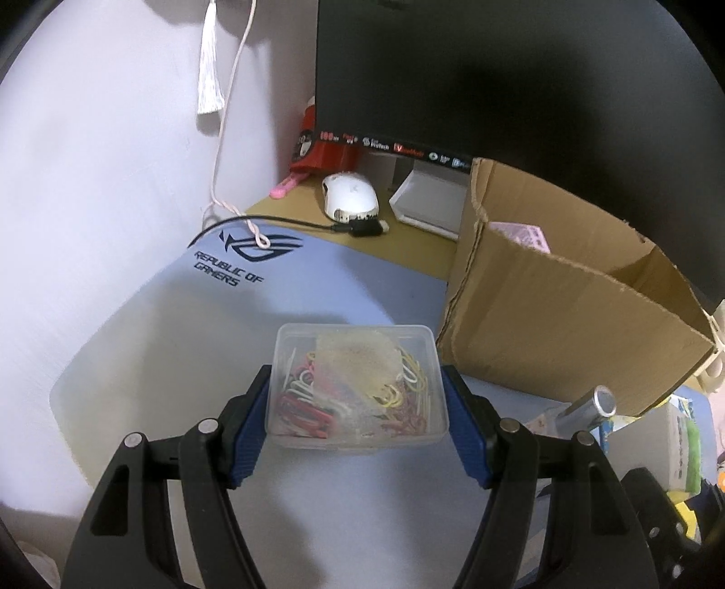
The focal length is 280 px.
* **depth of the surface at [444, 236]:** 30.7 centimeters
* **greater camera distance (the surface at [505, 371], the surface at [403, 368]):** the surface at [505, 371]
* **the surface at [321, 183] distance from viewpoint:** 39.9 centimeters
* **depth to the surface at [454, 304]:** 14.7 centimeters
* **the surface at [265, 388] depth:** 9.7 centimeters
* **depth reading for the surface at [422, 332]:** 12.0 centimeters
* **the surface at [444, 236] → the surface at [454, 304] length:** 18.2 centimeters
